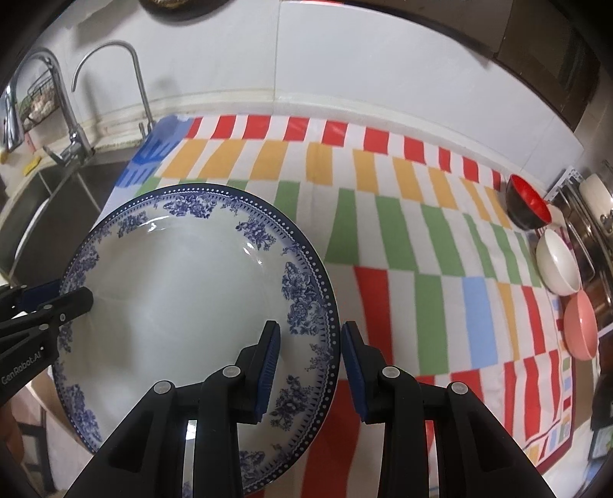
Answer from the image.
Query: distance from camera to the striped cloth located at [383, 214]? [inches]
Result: 10.9
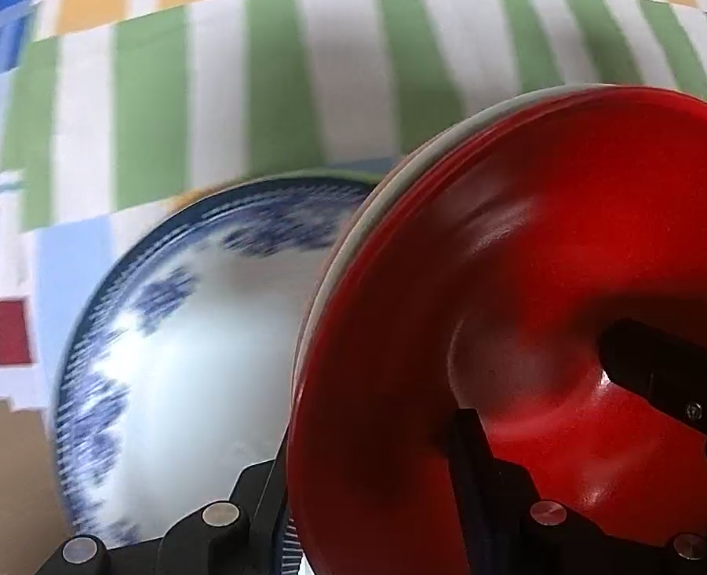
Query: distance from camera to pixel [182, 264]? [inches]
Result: 7.1
